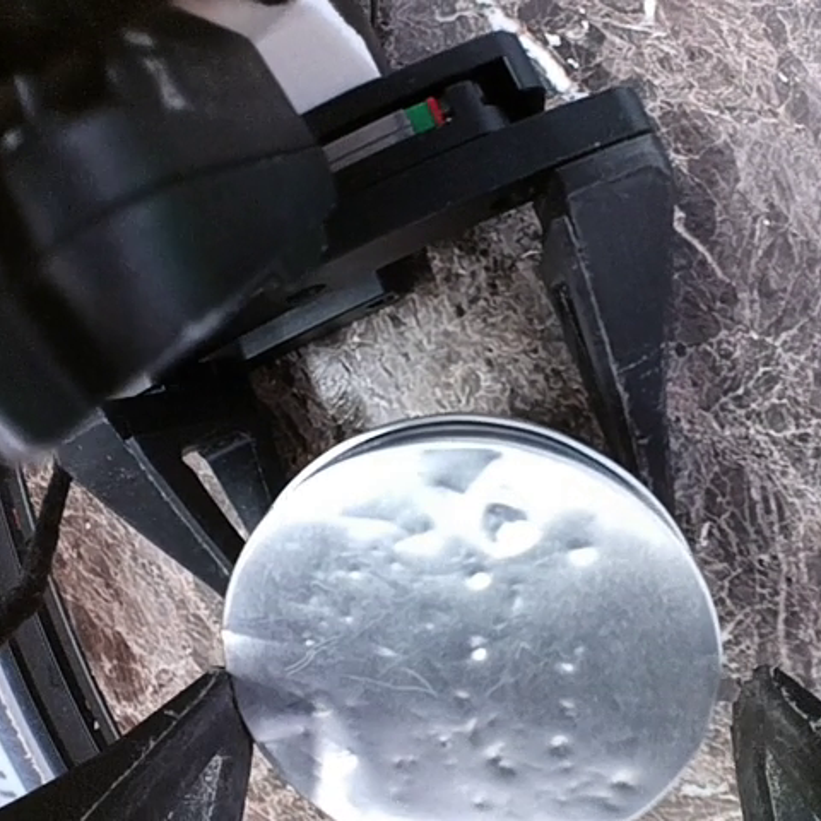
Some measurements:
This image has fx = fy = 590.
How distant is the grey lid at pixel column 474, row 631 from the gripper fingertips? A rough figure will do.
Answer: About 2 cm from the grey lid at pixel column 474, row 631.
